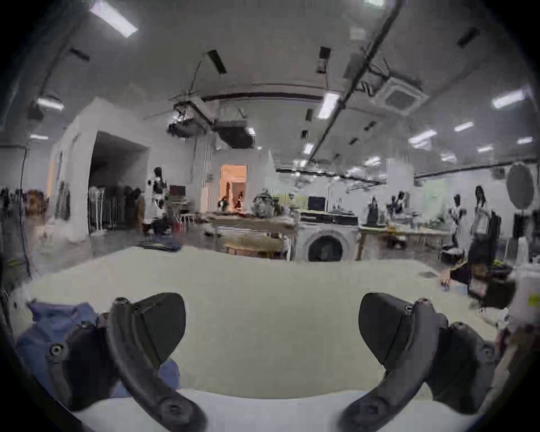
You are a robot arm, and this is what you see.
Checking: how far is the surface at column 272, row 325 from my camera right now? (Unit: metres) 0.38
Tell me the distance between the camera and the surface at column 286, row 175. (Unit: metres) 7.63
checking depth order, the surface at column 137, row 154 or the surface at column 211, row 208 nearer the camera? surface at column 137, row 154
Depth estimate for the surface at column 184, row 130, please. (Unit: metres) 4.82
